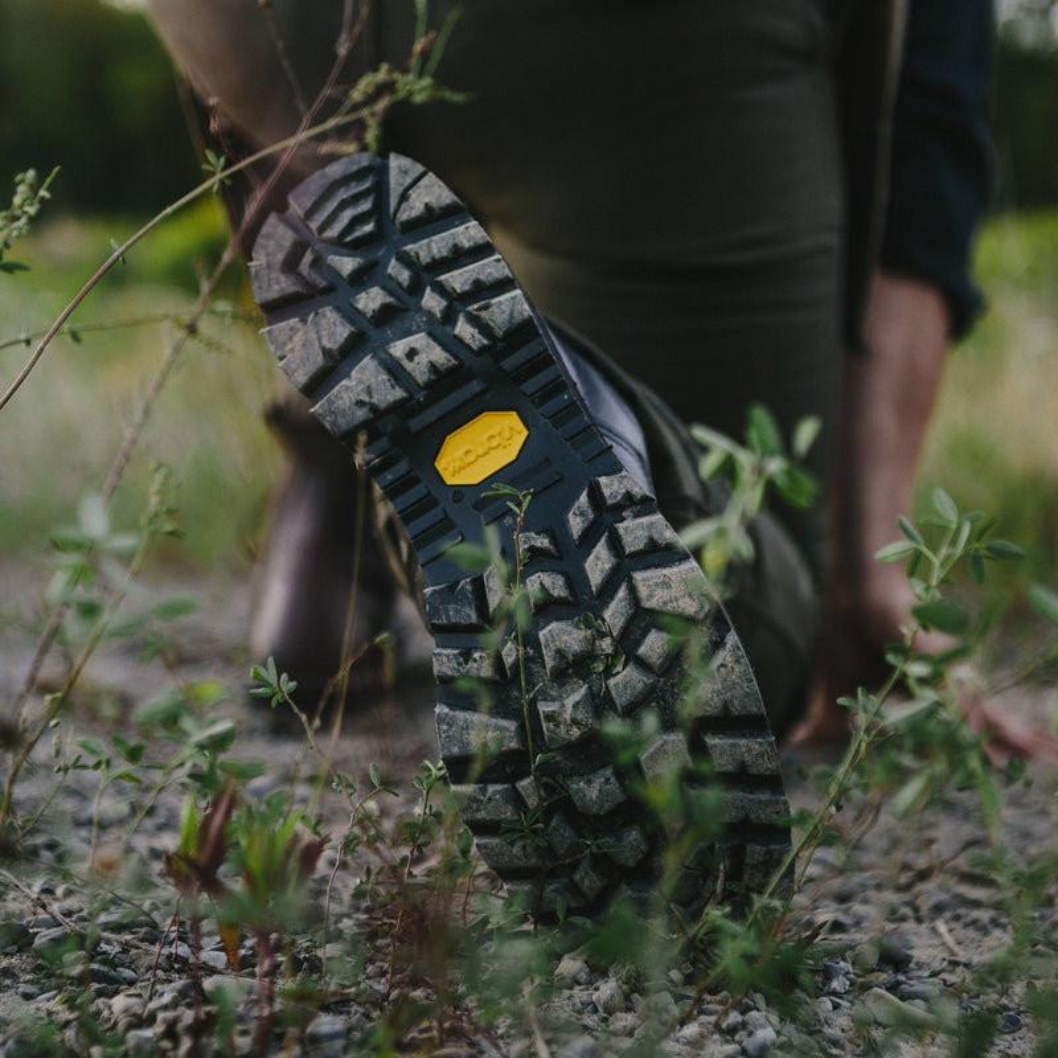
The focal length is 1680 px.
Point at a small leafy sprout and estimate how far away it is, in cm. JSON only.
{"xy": [749, 486], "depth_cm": 52.5}
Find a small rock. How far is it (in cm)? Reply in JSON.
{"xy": [897, 1012], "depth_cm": 44.3}
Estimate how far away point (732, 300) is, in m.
0.791
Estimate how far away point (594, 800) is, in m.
0.536
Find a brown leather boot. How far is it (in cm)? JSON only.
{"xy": [322, 569], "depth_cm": 94.9}
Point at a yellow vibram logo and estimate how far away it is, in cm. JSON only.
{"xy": [480, 447], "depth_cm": 57.0}
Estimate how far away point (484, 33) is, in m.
0.711
